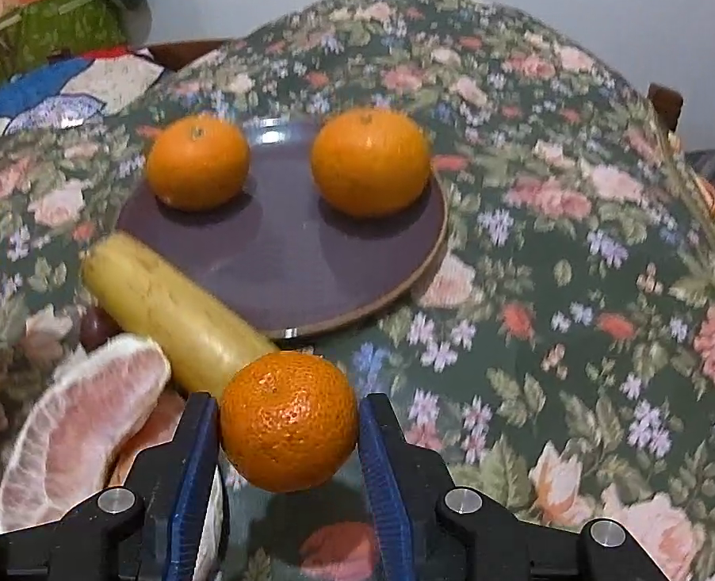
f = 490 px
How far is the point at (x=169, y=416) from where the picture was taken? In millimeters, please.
It's 167 mm away.
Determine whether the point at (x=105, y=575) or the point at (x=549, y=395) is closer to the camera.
The point at (x=105, y=575) is nearer the lens.
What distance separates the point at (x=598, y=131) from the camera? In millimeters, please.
Somewhere near 421 mm.
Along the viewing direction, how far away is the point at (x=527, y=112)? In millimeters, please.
That's 425 mm.
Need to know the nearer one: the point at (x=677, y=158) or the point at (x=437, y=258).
It's the point at (x=437, y=258).
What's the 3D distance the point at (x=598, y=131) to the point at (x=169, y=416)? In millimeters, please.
It comes to 446 mm.
